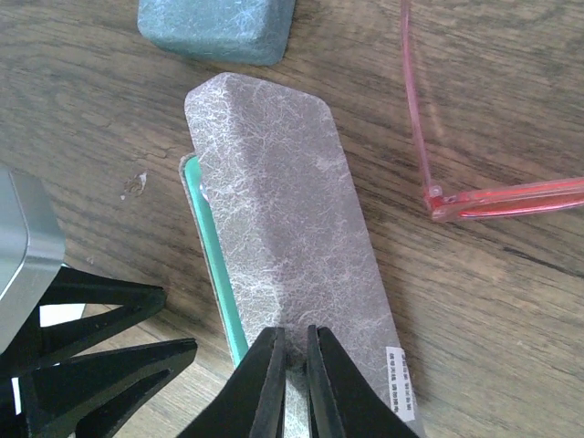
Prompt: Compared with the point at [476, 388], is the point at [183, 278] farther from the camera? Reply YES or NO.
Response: YES

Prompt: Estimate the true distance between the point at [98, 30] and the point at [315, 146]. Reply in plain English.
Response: About 17.6 centimeters, straight-line.

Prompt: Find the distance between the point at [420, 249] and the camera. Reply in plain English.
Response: That's 16.3 centimeters.

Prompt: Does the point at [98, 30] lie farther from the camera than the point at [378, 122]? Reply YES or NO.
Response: YES

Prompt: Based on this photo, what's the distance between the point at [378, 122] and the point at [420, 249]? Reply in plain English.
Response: Around 6.2 centimeters, point to point.

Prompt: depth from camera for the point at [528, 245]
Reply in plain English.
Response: Depth: 15.0 centimeters.

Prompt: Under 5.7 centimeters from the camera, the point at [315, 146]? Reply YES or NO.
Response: NO

